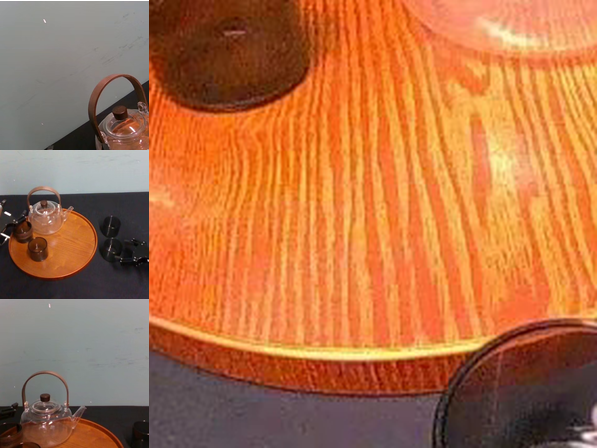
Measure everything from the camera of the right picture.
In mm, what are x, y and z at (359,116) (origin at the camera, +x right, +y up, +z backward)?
(-4, 45, -367)

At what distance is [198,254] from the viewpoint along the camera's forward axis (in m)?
0.315

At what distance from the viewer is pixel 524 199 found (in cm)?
31.5

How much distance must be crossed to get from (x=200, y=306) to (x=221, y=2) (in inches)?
4.81

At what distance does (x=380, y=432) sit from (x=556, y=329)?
0.228 feet

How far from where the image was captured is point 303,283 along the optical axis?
11.72 inches

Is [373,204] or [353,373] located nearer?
[353,373]

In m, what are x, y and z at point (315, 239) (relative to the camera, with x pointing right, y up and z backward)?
(-0.020, -0.006, -0.314)

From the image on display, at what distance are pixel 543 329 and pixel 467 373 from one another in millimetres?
25

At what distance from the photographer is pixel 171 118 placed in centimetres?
37.8

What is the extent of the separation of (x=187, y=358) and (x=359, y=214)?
83 millimetres

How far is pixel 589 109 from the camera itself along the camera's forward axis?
0.351 m

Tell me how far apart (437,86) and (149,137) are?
0.121 metres

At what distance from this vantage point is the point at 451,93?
1.219ft

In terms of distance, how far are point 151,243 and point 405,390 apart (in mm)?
117

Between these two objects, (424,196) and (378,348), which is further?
(424,196)

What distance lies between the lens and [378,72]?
0.390 metres

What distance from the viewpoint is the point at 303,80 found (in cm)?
38.9

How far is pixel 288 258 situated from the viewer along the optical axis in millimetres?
308

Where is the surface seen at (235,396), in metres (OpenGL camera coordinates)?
(-0.042, -0.055, -0.270)
